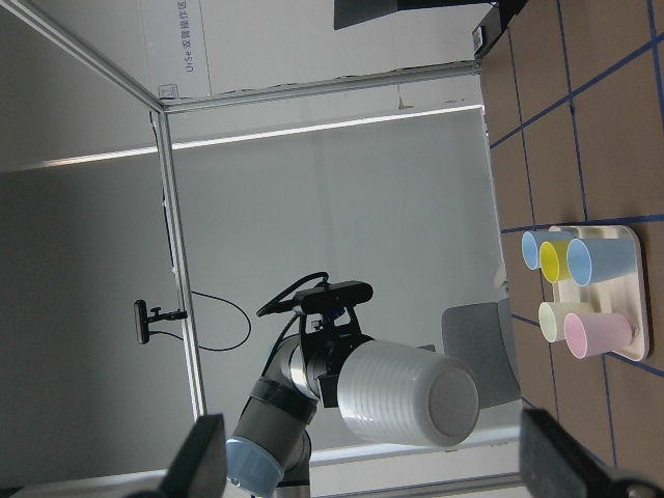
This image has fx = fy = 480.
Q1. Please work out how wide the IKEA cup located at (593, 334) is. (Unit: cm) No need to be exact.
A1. Maybe 7 centimetres.

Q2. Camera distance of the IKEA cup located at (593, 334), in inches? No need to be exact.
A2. 31 inches, roughly.

